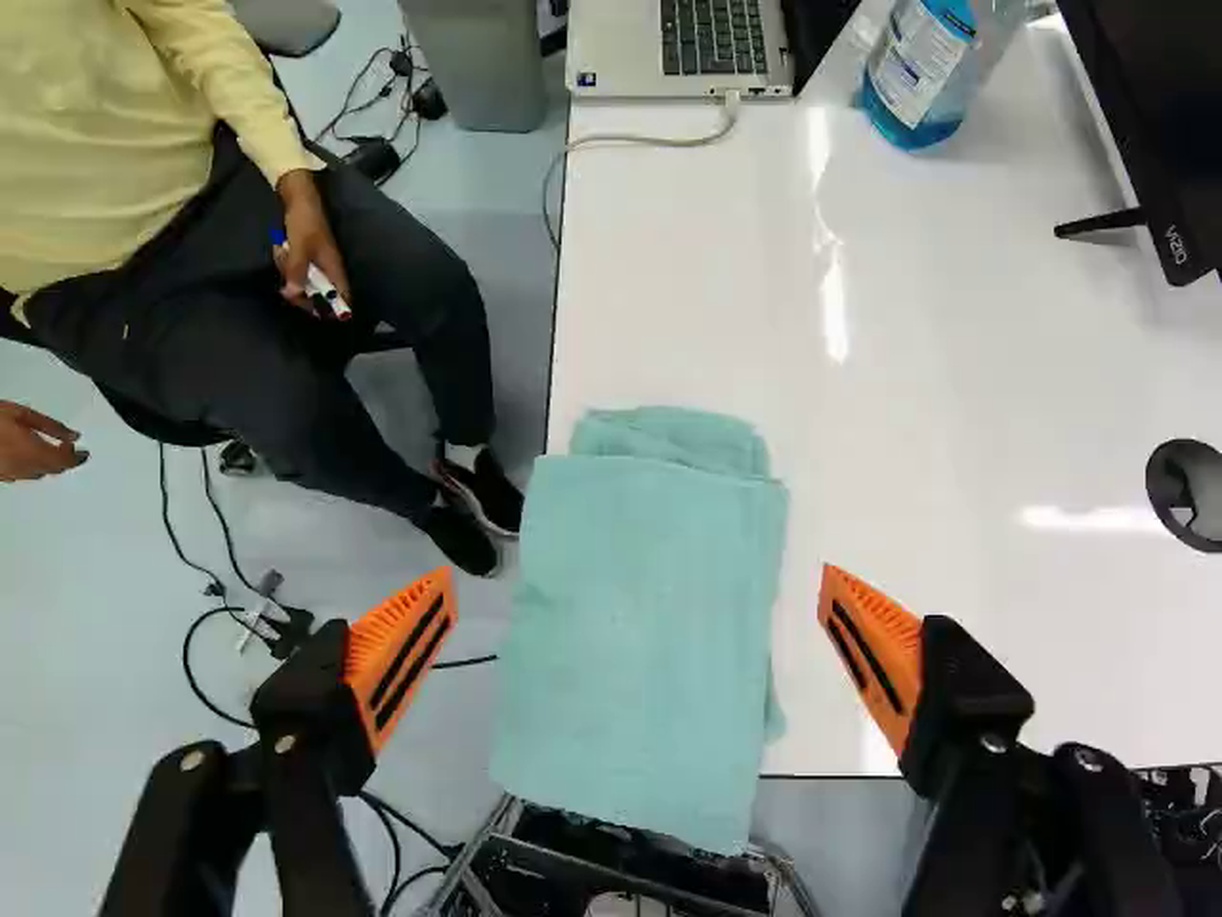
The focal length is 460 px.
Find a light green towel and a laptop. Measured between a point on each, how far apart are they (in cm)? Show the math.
Light green towel: at (646, 610), depth ~ 30.3 cm
Laptop: at (707, 42), depth ~ 45.0 cm
Gap in the image plane ~ 52.8 cm
Depth gap = 45.0 - 30.3 = 14.7 cm
Distance = sqrt(gap in the image plane**2 + depth gap**2) = sqrt(52.8**2 + 14.7**2) = 54.8 cm
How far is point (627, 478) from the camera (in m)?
0.329
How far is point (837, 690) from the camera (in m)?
0.302
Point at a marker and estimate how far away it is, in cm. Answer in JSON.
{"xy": [327, 289], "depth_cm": 59.5}
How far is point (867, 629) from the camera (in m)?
0.141
